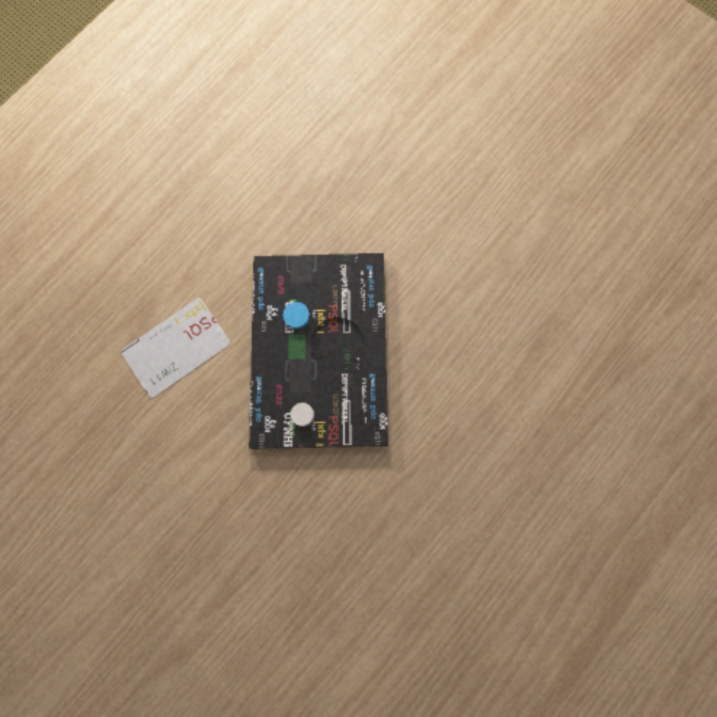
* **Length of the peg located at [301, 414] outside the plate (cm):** 0.8 centimetres
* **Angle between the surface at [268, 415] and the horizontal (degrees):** 0°
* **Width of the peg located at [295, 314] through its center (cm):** 2.3 centimetres
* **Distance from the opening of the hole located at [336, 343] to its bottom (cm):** 0.4 centimetres
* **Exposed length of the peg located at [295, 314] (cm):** 0.8 centimetres
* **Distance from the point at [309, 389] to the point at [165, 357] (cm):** 13.7 centimetres
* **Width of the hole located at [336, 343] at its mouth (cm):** 4.9 centimetres
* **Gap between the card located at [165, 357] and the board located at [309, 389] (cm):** 2.2 centimetres
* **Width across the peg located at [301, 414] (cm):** 1.9 centimetres
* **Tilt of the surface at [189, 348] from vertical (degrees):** 90°
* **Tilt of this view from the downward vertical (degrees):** 10°
